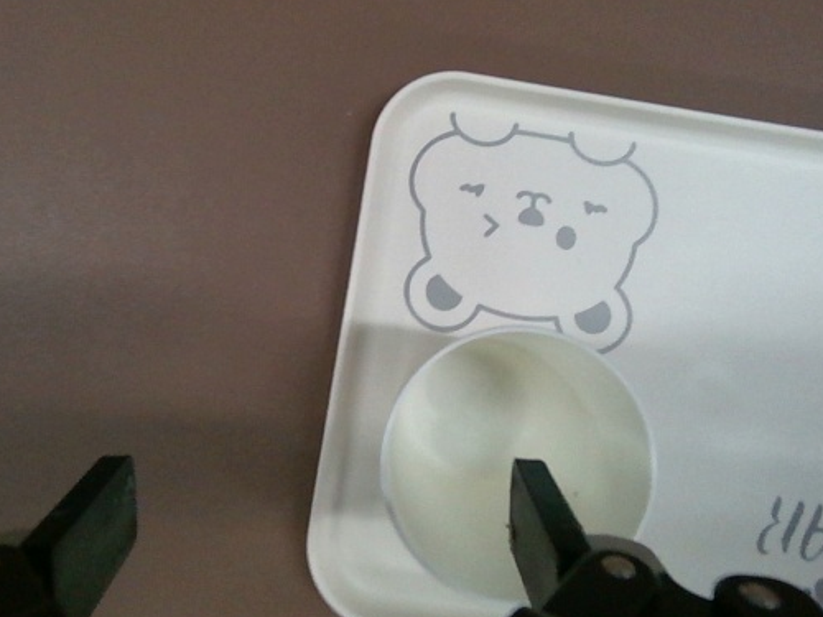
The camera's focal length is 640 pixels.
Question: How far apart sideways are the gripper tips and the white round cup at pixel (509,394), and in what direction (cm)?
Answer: right 6.9 cm

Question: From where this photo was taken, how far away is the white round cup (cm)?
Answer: 25.5 cm

